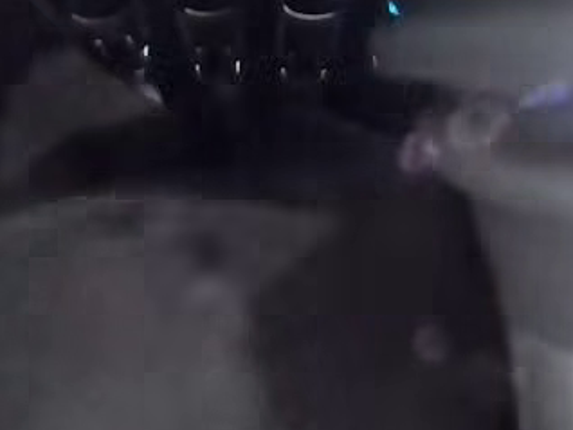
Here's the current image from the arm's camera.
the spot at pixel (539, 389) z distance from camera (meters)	0.08
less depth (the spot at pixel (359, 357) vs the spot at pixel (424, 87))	spot at pixel (424, 87)
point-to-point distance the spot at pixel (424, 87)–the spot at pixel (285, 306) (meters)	0.04
